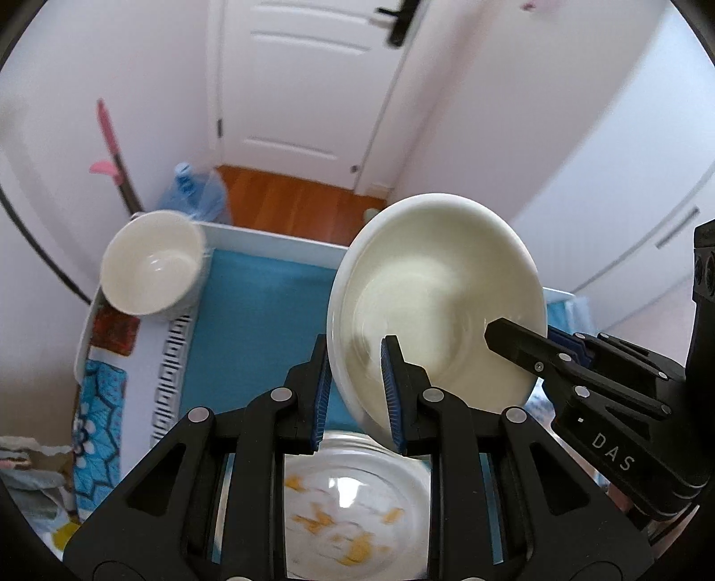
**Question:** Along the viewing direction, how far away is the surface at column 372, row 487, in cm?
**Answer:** 18.8 cm

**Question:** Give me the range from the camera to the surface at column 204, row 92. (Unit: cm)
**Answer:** 79.7 cm

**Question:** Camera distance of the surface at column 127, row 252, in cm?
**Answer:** 19.9 cm

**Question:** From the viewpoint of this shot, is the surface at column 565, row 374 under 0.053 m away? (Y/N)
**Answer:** N

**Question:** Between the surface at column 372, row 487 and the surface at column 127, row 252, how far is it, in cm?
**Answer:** 31.8 cm

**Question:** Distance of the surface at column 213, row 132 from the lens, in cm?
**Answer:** 101.2 cm

